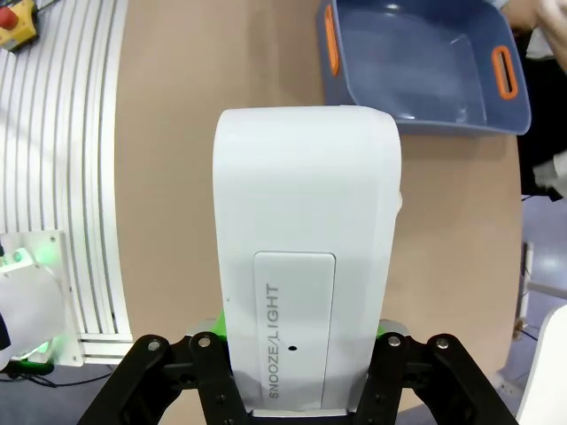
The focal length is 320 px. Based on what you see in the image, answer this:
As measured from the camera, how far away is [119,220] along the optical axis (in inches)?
13.02

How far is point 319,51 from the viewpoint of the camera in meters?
0.365

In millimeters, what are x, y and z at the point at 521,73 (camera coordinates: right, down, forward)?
(329, -201, 324)

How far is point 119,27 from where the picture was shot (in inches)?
17.61

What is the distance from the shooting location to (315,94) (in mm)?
368

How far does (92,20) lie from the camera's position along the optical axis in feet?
1.437

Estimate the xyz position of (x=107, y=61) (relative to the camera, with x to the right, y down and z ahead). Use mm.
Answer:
(-306, -272, 449)

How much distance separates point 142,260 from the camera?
0.337m

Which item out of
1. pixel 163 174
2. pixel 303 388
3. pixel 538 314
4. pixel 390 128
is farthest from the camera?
pixel 538 314

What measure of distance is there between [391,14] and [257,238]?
1.451ft

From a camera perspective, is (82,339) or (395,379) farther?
(82,339)

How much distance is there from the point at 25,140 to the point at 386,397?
24.95 inches

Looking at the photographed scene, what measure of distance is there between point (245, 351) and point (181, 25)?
0.385 metres

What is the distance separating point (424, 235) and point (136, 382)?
1.292 ft

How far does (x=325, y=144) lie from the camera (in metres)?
0.081

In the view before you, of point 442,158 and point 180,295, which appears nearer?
point 180,295

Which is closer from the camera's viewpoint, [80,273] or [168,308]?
[168,308]

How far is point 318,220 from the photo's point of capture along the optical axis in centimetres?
8.5

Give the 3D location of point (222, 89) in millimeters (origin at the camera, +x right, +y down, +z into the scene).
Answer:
(-71, -149, 347)

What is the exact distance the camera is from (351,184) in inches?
3.21

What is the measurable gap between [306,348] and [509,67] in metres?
0.471

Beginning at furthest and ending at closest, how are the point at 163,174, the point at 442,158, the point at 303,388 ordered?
1. the point at 442,158
2. the point at 163,174
3. the point at 303,388

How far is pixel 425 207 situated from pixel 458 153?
0.100m
